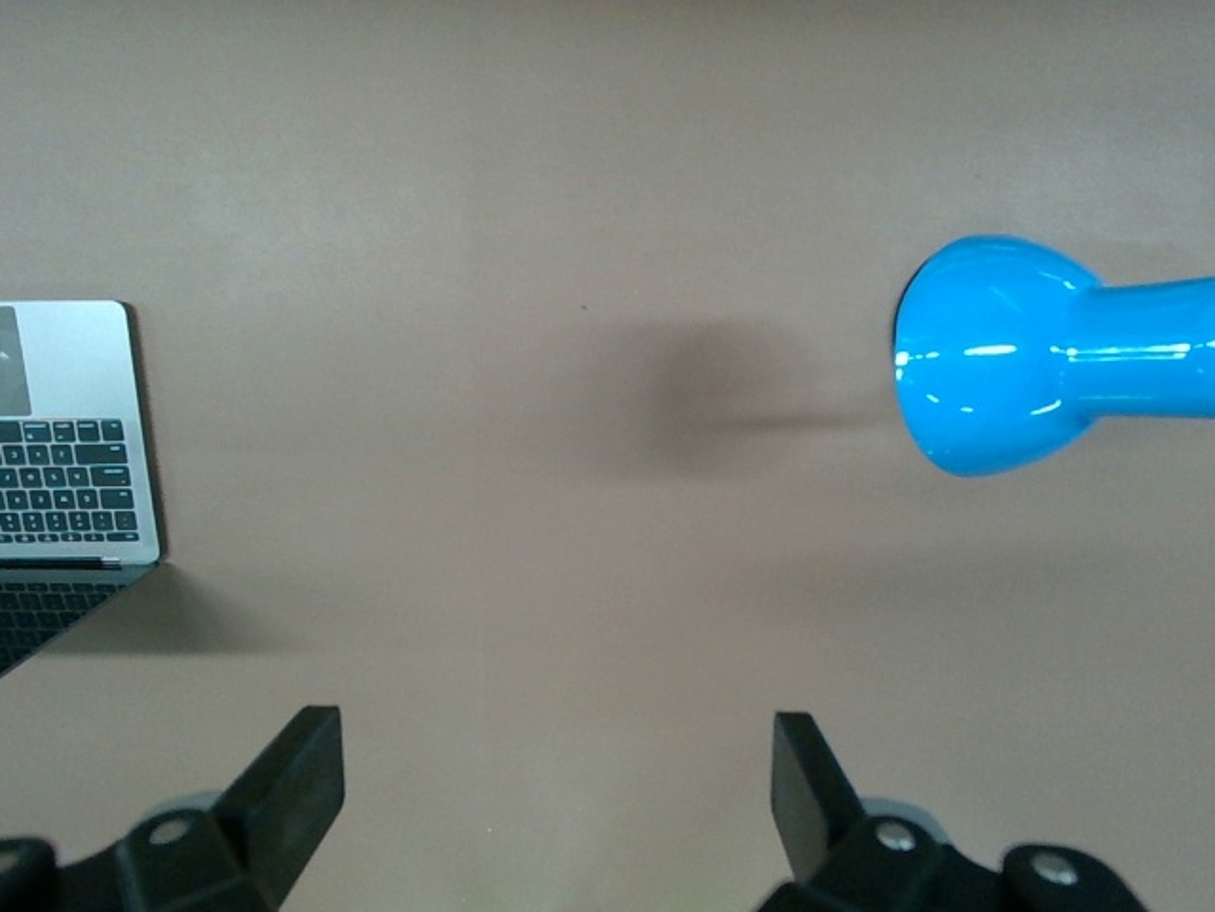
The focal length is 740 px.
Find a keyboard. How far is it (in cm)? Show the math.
Location: (65, 470)
Edge pixels: (67, 420), (70, 542)
Size in the image = √((70 - 67)² + (542 - 420)²) = 122 px
True size ≈ 10.1 cm
Distance = focal length × true size / size in the image = 740 × 10.1 / 122 = 61.3 cm
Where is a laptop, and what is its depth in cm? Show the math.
Location: (78, 508)
Edge pixels: (80, 301), (80, 618)
Size in the image = 618 - 301 = 317 px
True size ≈ 24.0 cm
Distance = focal length × true size / size in the image = 740 × 24.0 / 317 = 56.0 cm
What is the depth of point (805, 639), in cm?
62.1
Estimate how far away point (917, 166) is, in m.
0.548
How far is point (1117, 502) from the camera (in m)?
0.597
